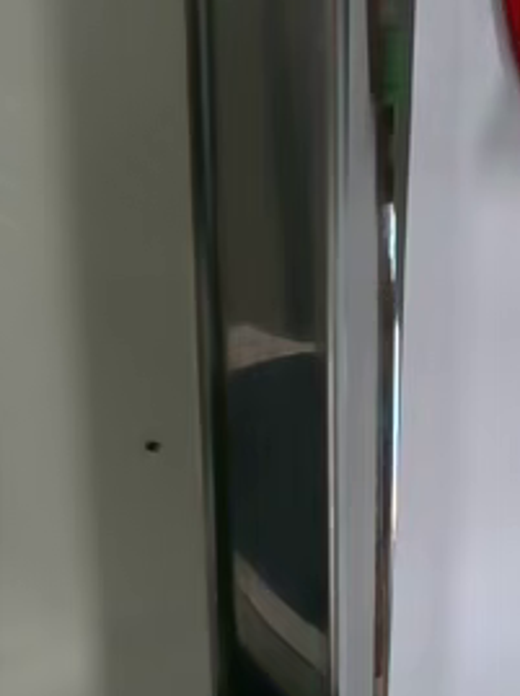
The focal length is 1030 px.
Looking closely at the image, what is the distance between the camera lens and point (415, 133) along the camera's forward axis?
0.360 feet

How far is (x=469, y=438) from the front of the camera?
0.399ft

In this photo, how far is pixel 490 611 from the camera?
0.130 meters

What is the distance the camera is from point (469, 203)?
0.114 m

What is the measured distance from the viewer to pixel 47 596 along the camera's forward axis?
4.61 inches

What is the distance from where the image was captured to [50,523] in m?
0.114

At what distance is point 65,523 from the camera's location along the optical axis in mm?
115

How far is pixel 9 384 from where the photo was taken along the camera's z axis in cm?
10.8

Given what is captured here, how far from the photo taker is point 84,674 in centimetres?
12.1
